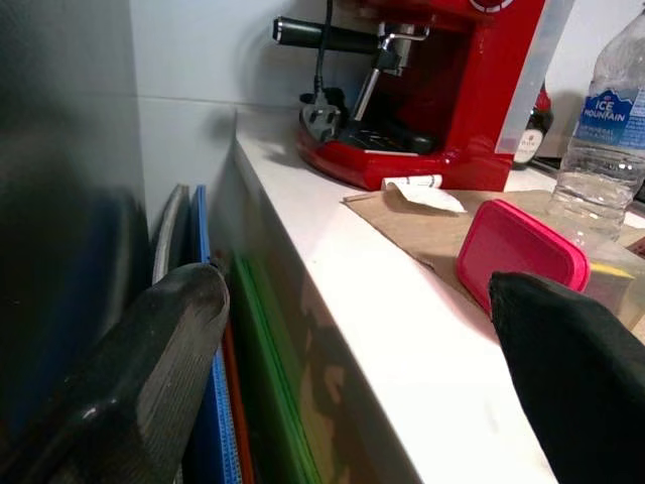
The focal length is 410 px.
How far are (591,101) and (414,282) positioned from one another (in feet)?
0.690

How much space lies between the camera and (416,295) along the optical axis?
29.1 centimetres

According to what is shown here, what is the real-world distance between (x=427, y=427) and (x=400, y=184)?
0.968 ft

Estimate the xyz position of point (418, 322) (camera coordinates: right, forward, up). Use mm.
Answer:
(61, 264, -52)

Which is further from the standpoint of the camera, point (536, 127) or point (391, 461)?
point (536, 127)

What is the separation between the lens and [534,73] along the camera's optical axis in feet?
1.543

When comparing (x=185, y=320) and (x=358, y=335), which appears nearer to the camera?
(x=185, y=320)

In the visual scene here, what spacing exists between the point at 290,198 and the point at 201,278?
34.1cm

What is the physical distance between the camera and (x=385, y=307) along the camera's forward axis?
0.275 m

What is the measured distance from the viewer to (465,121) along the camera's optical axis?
0.470 metres

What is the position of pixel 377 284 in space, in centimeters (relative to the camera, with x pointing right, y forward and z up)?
(3.8, 29.8, -3.2)

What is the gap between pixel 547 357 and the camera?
3.05 inches

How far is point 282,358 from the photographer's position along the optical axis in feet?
1.183

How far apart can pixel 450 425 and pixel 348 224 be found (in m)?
0.222

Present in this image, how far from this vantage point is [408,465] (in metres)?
0.172

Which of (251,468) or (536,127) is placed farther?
(536,127)

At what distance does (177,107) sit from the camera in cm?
56.8
